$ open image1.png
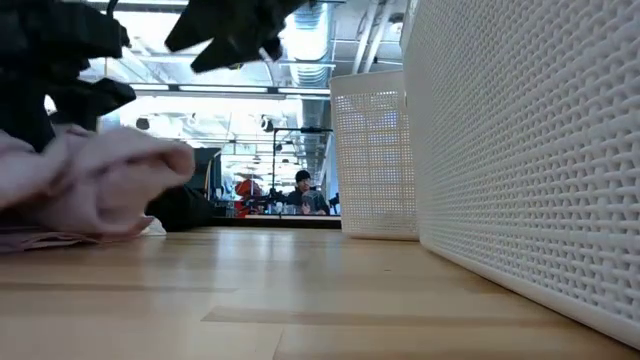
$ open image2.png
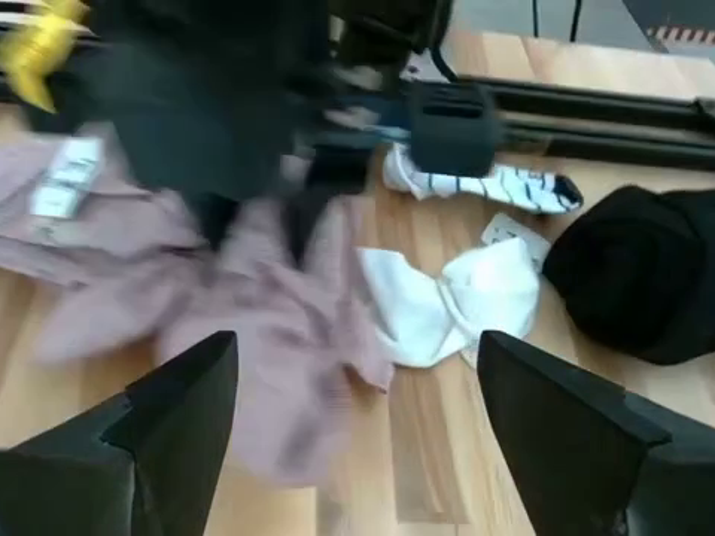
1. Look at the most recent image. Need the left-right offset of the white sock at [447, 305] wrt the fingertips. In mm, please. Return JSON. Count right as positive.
{"right_mm": 78}
